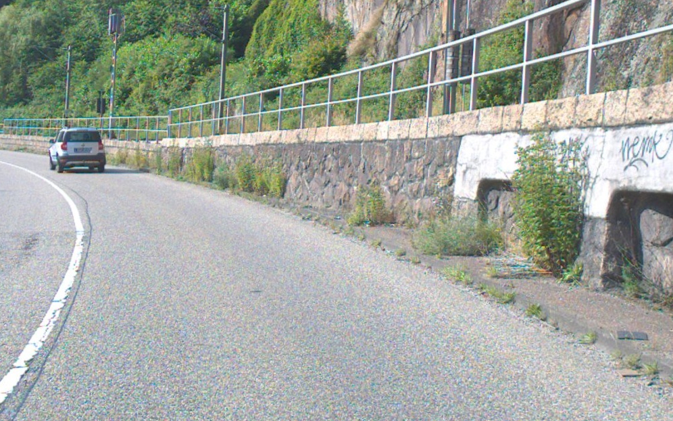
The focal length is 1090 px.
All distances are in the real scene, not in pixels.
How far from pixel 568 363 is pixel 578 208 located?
3609 millimetres

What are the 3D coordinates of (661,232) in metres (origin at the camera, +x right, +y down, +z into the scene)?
(2.90, 0.18, 9.94)

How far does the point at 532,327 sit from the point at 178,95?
67809 mm

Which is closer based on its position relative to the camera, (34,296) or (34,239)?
(34,296)

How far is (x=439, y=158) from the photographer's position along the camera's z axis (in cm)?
1615

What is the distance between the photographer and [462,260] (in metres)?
12.9

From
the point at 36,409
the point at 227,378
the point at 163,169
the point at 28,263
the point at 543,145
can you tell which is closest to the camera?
the point at 36,409

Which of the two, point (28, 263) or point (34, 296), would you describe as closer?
point (34, 296)

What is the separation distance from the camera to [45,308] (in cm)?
994

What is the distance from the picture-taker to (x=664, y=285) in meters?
9.89

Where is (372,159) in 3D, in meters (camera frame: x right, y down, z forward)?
(0.64, -0.87, 19.57)

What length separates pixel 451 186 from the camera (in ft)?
50.9

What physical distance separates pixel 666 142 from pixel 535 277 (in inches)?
92.3

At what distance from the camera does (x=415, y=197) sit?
17213 mm

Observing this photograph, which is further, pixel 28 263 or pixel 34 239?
pixel 34 239

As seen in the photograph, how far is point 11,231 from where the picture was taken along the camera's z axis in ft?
57.9

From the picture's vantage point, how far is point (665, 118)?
374 inches

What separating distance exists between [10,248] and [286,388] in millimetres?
9431

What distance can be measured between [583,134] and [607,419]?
5429mm

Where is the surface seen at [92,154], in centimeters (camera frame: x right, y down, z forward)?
(-898, -193, 3966)

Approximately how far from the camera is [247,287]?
11391 millimetres

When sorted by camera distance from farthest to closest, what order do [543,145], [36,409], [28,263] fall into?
1. [28,263]
2. [543,145]
3. [36,409]

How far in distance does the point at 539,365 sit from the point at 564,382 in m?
0.45
